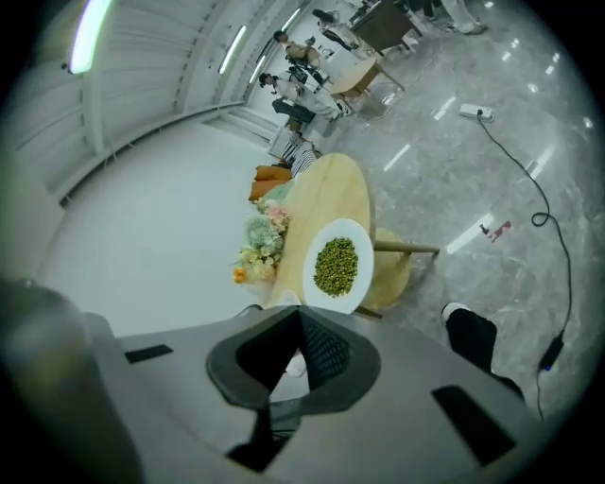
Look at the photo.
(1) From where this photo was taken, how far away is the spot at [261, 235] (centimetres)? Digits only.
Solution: 41.2
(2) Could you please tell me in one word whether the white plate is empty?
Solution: No
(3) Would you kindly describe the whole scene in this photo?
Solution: This is a fisheye view of a bright indoor room with a shiny grey floor and white walls, with part of a grey gripper filling the near edge. A light wooden table holds a white plate of small green pieces, and pastel and orange flowers are beside it. Several people and more wooden furniture are in the background, and a black cable runs across the floor.
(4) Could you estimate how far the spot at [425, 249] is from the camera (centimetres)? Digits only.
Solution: 50.6
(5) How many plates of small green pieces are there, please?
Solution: Just one
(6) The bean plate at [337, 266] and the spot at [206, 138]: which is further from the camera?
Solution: spot at [206, 138]
